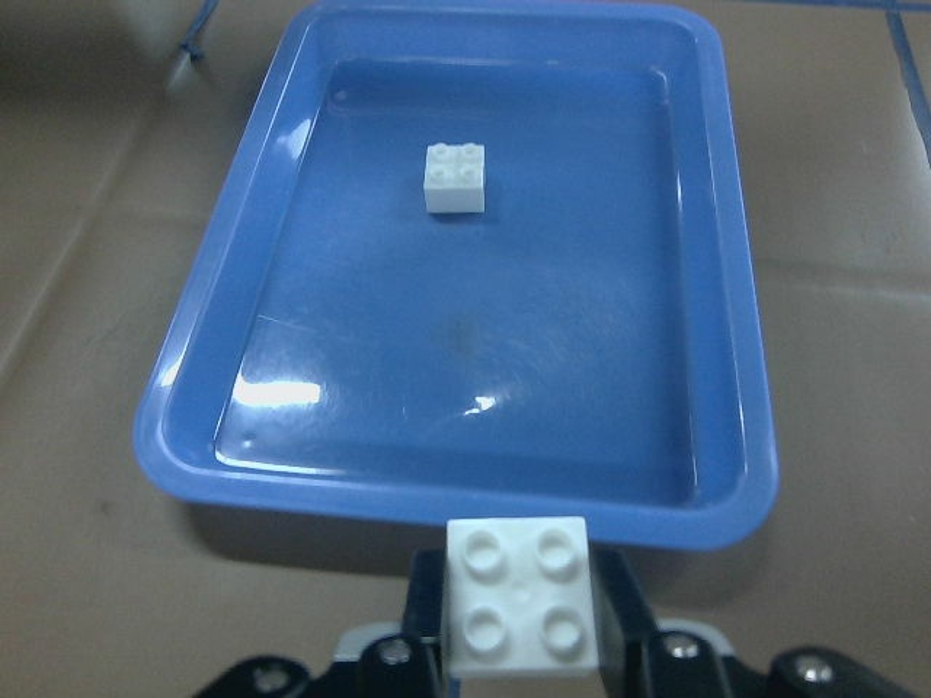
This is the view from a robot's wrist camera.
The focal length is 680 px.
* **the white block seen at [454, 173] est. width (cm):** 3.1
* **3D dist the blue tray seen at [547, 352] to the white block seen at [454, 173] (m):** 0.114
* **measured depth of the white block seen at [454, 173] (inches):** 14.4
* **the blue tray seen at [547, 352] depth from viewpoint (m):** 0.327
